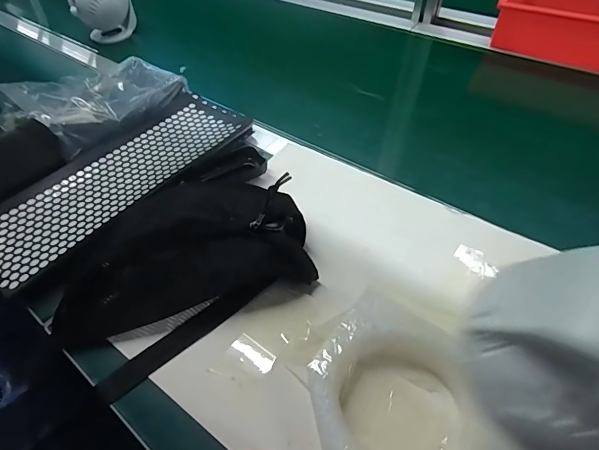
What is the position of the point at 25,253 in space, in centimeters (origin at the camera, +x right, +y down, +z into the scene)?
(-31.0, 3.2, 39.9)

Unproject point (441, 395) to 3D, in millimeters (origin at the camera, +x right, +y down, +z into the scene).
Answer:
(118, 144, 328)

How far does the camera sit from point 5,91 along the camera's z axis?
52.0 centimetres

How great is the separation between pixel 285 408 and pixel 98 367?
181 millimetres

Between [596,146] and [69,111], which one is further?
[596,146]

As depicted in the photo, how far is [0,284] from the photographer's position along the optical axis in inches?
14.86

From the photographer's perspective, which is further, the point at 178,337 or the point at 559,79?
the point at 559,79

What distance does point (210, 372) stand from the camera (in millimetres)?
340

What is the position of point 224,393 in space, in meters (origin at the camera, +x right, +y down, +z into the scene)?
(-0.067, 0.149, 0.326)

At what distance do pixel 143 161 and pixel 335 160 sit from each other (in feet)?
0.856

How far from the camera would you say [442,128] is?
1004mm

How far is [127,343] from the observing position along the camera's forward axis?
356mm

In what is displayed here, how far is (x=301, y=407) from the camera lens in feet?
1.056

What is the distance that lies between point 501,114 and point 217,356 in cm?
89.6

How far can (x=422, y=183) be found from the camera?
107.7cm

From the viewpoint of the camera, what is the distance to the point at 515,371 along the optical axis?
0.196 m

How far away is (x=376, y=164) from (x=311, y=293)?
0.728m

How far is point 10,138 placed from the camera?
541 mm

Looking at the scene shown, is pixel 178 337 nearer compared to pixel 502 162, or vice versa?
pixel 178 337

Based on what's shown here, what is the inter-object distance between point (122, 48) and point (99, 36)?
0.057m

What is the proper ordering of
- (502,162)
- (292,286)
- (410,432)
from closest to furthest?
(410,432), (292,286), (502,162)

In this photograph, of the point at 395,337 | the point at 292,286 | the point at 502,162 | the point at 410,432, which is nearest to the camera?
the point at 410,432

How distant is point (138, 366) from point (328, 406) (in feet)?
0.597
